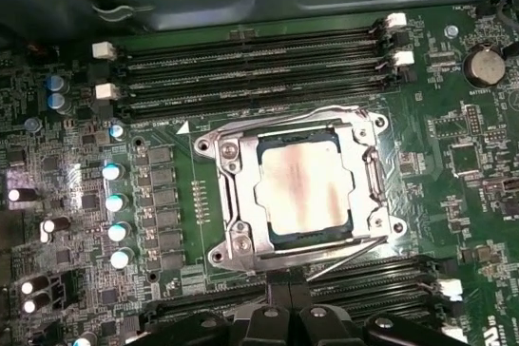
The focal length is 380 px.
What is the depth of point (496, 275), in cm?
19.9
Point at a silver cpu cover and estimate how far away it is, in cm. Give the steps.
Position in the image: (301, 176)
Endpoints: (221, 200), (382, 174)
Size in the image = sqrt((382 - 221)^2 + (200 - 174)^2) = 163 px
True size: about 8.3 cm
Distance = focal length * true size / size in the image = 380 * 8.3 / 163 = 19.3 cm
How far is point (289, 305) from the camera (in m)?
0.123
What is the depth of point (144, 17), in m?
0.188
